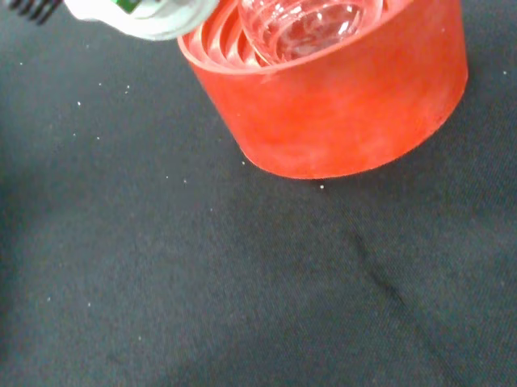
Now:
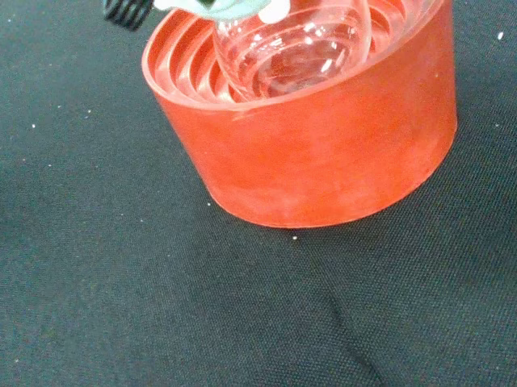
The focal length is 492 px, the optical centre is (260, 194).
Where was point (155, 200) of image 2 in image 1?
[195, 163]
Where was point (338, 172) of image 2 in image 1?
[357, 125]
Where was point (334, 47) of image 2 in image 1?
[350, 11]
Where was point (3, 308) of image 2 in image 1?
[73, 262]
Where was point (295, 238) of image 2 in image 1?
[322, 187]
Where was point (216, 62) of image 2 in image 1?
[242, 32]
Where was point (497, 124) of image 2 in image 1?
[505, 72]
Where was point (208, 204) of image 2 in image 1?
[243, 163]
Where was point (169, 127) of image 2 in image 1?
[202, 97]
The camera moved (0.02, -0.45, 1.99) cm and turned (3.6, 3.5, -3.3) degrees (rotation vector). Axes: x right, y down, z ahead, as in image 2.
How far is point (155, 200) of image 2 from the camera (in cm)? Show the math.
Match in image 1: (195, 163)
Lens distortion: small
Corrected for the turn = (195, 163) rotated by (-3.6, -3.5, 3.3) degrees = (165, 189)
Disparity in y = 189 - 200 = -11 px
Pixels from centre = 189 - 194 = -5 px
Depth = (focal length × move down - pixels from centre × move ahead) / disparity = (492 × (-0.45) - (-5) × 1.99) / (-11) = (-221.4 - (-9.95)) / (-11) = -211.45 / (-11) = 19.2 cm
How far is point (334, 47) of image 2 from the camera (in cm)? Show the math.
Match in image 1: (350, 11)
Lens distortion: small
Corrected for the turn = (350, 11) rotated by (-3.6, -3.5, 3.3) degrees = (327, 51)
Disparity in x = 327 - 334 = -7 px, too small to triangulate
Depth by eye ≈ 15.3 cm
